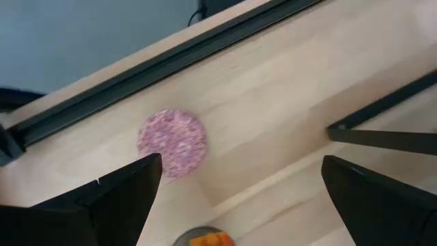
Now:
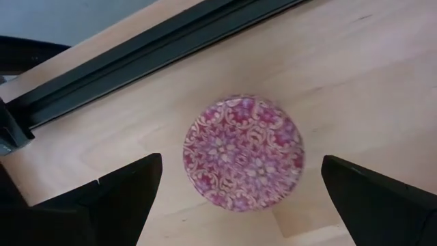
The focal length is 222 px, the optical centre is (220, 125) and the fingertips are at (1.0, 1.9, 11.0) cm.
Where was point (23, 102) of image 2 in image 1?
[20, 128]
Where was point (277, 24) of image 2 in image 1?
[188, 72]
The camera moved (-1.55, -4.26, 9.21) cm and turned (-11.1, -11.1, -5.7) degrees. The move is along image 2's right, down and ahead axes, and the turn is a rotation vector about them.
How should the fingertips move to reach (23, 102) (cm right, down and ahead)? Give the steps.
In image 1: (20, 128)
Lens distortion: small
Without the rotation = (20, 128) rotated by (11.1, 11.1, 5.7) degrees = (86, 71)
Parallax in x = 86 − 23 = 63 px
Pixels from centre = 86 − 220 = -134 px
Depth = (focal length × move right − pixels from centre × move ahead) ÷ parallax = (222 × (-1.55) − (-134) × 9.21) ÷ 63 = (-344.1 − (-1234.14)) ÷ 63 = 890.04 ÷ 63 = 14.1 cm
Right of the camera ≈ -12.7 cm
Down from the camera ≈ -1.5 cm
From the fingertips = (right, down, depth) − fingertips = (-12.7, -1.5, 14.1) − (1.0, 1.9, 11.0) = (-13.7, -3.4, 3.1) cm
Between the fingers? no
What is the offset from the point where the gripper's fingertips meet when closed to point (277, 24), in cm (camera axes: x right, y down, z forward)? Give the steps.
In image 1: (188, 72)
Lens distortion: small
Without the rotation = (188, 72) rotated by (11.1, 11.1, 5.7) degrees = (239, 23)
Parallax in x = 239 − 277 = -38 px
Pixels from centre = 239 − 220 = 19 px
Depth = (focal length × move right − pixels from centre × move ahead) ÷ parallax = (222 × (-1.55) − 19 × 9.21) ÷ (-38) = (-344.1 − 174.99) ÷ (-38) = -519.09 ÷ (-38) = 13.7 cm
Right of the camera = (x − centre x) × depth ÷ focal length = (277 − 220) × 13.7 ÷ 222 = 3.5 cm
Down from the camera = (y − centre y) × depth ÷ focal length = (24 − 125) × 13.7 ÷ 222 = -6.2 cm
From the fingertips = (right, down, depth) − fingertips = (3.5, -6.2, 13.7) − (1.0, 1.9, 11.0) = (2.5, -8.1, 2.7) cm
Between the fingers? no
